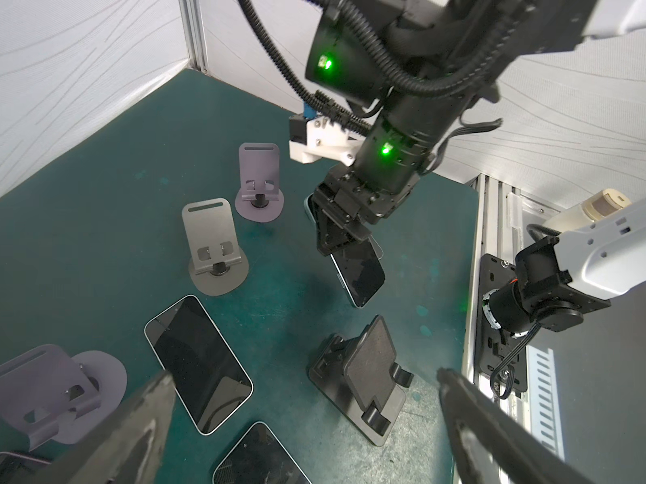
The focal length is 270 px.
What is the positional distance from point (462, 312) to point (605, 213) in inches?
11.31

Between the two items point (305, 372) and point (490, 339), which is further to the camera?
point (490, 339)

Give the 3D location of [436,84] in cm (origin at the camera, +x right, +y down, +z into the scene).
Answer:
(7.1, -9.4, 17.5)

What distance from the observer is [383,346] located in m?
0.288

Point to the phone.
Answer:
[359, 272]

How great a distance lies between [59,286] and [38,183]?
187mm

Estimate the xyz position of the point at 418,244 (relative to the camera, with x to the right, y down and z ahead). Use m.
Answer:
(0.166, 0.003, 0.493)

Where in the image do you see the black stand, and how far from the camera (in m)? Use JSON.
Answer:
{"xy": [363, 377], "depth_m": 0.267}

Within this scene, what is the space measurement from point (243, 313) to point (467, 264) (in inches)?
15.12

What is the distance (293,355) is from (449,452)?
217mm

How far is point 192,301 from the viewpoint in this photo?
0.364 meters

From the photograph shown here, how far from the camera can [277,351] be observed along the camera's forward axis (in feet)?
1.175

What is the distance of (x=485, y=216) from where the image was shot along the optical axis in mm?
561

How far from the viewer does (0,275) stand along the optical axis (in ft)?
1.081

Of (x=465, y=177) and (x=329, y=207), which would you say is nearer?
(x=329, y=207)

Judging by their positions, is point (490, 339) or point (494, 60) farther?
point (490, 339)

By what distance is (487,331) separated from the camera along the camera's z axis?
426 millimetres

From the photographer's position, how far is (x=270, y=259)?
0.420m

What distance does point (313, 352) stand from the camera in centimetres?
36.8
